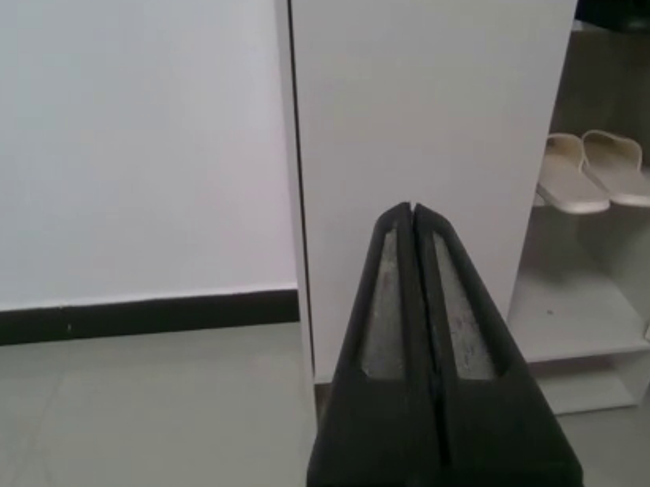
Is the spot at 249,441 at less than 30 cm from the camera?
No.

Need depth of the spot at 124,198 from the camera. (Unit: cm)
64.9

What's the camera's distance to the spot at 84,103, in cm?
58.6

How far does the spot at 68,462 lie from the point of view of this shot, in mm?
628

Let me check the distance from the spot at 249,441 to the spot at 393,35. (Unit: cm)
49.1

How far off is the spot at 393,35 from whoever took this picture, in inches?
13.5

